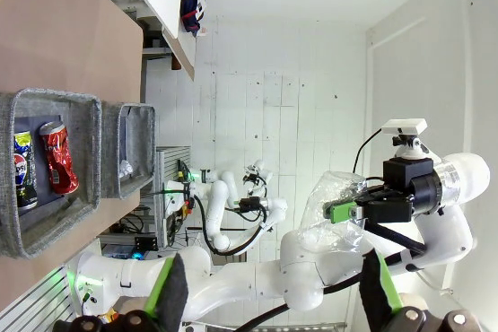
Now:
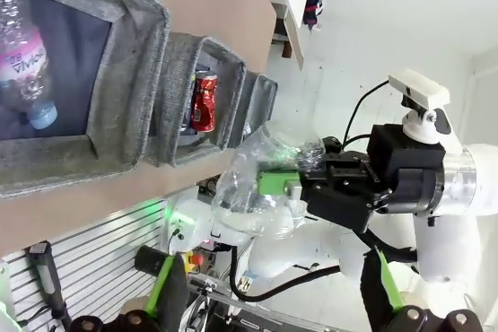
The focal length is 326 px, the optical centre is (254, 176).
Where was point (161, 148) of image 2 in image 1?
[8, 240]
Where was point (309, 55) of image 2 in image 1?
[198, 62]
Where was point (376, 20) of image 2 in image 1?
[261, 12]
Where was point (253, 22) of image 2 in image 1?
[112, 46]
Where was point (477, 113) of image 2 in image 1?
[382, 83]
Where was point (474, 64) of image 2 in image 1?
[369, 35]
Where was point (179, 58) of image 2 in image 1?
out of view
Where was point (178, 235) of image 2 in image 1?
[90, 299]
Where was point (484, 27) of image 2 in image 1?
out of view
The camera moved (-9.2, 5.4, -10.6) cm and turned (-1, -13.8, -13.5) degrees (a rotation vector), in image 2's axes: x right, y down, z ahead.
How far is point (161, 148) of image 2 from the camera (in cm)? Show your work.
Match in image 1: (8, 240)
Lens distortion: too large to triangulate
Estimated depth ~ 50.2 cm
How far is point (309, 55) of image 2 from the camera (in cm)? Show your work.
Match in image 1: (198, 62)
Lens distortion: too large to triangulate
Estimated depth ~ 343.8 cm
